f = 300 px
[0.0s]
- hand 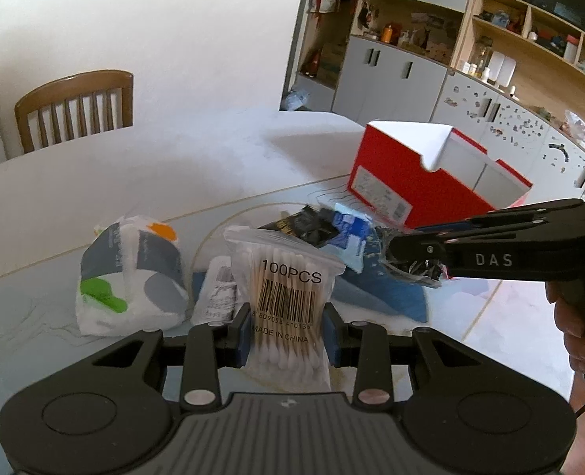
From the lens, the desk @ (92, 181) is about 1.2 feet away.
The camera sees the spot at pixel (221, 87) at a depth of 3.7 feet.
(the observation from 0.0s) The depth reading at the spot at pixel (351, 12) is 7.2 feet.
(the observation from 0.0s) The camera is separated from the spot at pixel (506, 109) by 4.8 feet.
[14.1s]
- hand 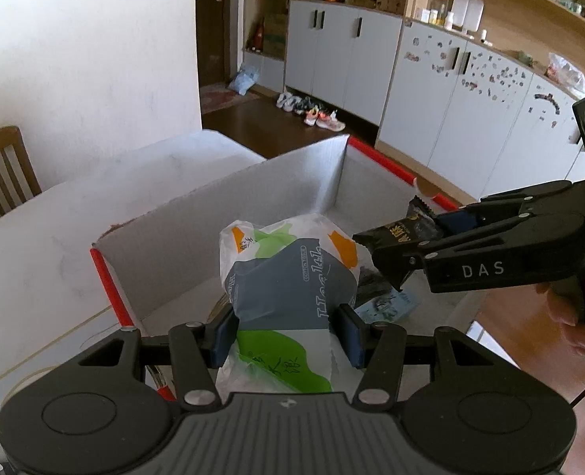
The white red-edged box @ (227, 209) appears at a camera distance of 0.9 feet.
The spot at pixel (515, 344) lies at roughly 3.4 feet from the camera.
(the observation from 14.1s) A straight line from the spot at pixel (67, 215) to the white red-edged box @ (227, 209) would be 0.9 feet long.
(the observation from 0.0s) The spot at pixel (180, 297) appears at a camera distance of 0.8 feet.
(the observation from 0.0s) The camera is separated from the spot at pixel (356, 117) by 8.1 feet.
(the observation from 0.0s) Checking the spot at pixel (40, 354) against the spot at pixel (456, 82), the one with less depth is the spot at pixel (40, 354).
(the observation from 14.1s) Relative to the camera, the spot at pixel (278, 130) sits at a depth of 6.8 feet.
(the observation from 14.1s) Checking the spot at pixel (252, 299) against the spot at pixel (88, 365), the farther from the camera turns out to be the spot at pixel (252, 299).
